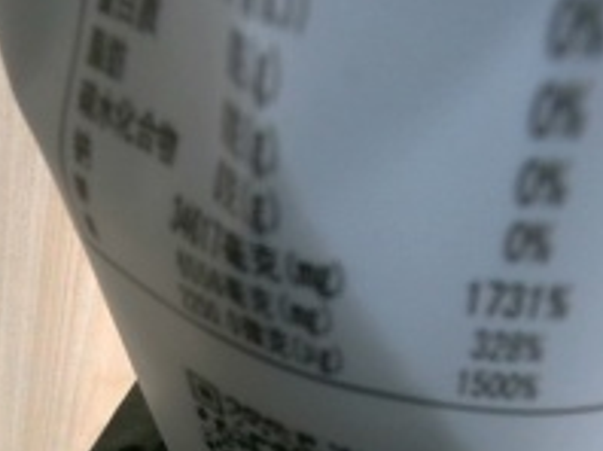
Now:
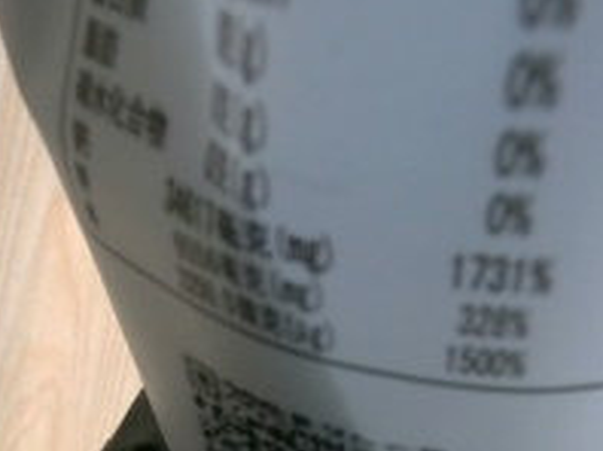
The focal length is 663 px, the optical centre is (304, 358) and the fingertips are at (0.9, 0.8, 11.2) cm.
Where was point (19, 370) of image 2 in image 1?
[93, 398]
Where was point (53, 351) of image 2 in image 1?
[123, 378]
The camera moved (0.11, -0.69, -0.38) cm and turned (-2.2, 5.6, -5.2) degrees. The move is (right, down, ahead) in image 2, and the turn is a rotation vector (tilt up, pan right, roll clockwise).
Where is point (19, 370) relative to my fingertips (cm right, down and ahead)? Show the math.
In image 1: (93, 398)
Lens distortion: small
Corrected for the turn = (93, 398) rotated by (2.2, -5.6, 5.2) degrees = (18, 351)
Disparity in y = 351 - 370 = -19 px
Pixels from centre = 351 - 358 = -7 px
Depth = (focal length · move down - pixels from centre · move ahead) / disparity = (663 · (-0.69) - (-7) · (-0.38)) / (-19) = (-457.47 - 2.66) / (-19) = -460.13 / (-19) = 24.2 cm
Right of the camera = (x - centre x) · depth / focal length = (19 - 304) · 24.2 / 663 = -10.4 cm
Down from the camera = (y - centre y) · depth / focal length = (370 - 358) · 24.2 / 663 = 0.4 cm
From the fingertips = (right, down, depth) - fingertips = (-10.4, 0.4, 24.2) - (0.9, 0.8, 11.2) = (-11.3, -0.4, 13.0) cm
Between the fingers? no
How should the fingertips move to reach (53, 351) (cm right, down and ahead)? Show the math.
In image 1: (123, 378)
Lens distortion: small
Corrected for the turn = (123, 378) rotated by (2.2, -5.6, 5.2) degrees = (51, 333)
Disparity in y = 333 - 351 = -18 px
Pixels from centre = 333 - 358 = -25 px
Depth = (focal length · move down - pixels from centre · move ahead) / disparity = (663 · (-0.69) - (-25) · (-0.38)) / (-18) = (-457.47 - 9.5) / (-18) = -466.97 / (-18) = 25.9 cm
Right of the camera = (x - centre x) · depth / focal length = (53 - 304) · 25.9 / 663 = -9.8 cm
Down from the camera = (y - centre y) · depth / focal length = (351 - 358) · 25.9 / 663 = -0.3 cm
From the fingertips = (right, down, depth) - fingertips = (-9.8, -0.3, 25.9) - (0.9, 0.8, 11.2) = (-10.7, -1.1, 14.7) cm
Between the fingers? no
